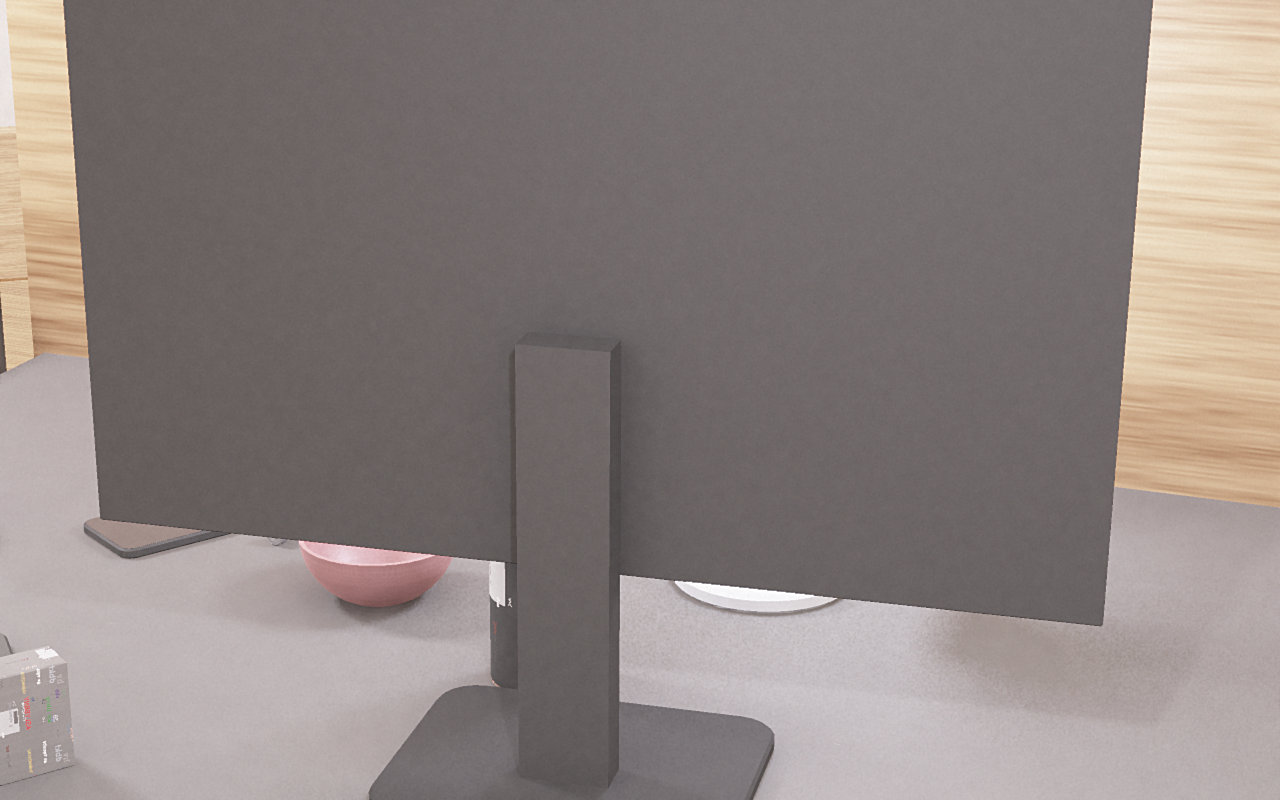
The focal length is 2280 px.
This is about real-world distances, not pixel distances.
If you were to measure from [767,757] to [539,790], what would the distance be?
14.5 centimetres

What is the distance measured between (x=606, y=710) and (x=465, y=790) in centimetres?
9.7

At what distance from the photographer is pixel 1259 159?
5.712 ft

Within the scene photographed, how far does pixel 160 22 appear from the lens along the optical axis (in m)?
1.293

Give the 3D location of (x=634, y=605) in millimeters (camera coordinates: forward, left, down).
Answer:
(1623, 4, 146)

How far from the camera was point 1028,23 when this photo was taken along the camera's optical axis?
1.174 meters

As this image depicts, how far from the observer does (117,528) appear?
173.1cm

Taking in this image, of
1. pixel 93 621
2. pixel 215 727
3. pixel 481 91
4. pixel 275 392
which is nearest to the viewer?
pixel 481 91

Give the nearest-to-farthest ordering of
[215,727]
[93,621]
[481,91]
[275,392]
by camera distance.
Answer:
[481,91], [275,392], [215,727], [93,621]

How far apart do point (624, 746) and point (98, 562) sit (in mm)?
498

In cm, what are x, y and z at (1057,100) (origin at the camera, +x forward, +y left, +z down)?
(118.3, -21.7, -15.5)

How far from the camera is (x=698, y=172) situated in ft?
4.076

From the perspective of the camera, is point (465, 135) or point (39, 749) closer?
point (465, 135)

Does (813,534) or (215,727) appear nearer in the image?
(813,534)

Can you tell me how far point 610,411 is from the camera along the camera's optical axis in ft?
4.171

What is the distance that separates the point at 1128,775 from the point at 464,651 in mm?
450

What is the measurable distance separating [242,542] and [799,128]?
687 mm

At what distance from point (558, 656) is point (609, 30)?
363mm

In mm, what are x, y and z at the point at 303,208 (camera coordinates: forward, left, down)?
(1307, 193, -110)

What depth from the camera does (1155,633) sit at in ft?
5.202

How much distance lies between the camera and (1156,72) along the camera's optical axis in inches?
68.80

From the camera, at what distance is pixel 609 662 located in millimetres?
1321
